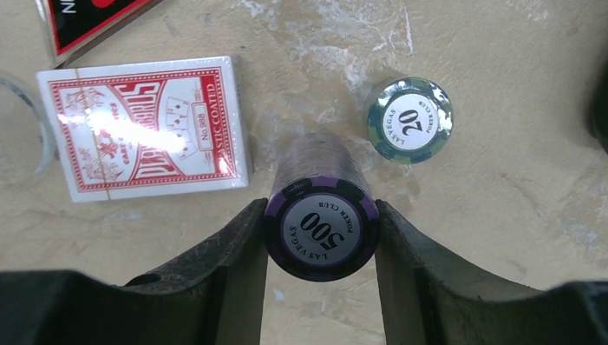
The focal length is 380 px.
Query: Report the depth value at the spot at (135,69). (in centimeters)
Result: 17.7 cm
Query: Is the spot at (538,16) more than 10 cm from where the picture was taken?
Result: Yes
Query: How distant is the spot at (607,168) from the spot at (332,31)? (in centimeters)
Result: 17.9 cm
Query: How much distance lies between the spot at (538,16) and the spot at (273,157), point to point? (in centimeters)
Result: 15.7 cm
Query: Which has more distance from the camera: the spot at (273,157) or the spot at (413,321)?
Result: The spot at (273,157)
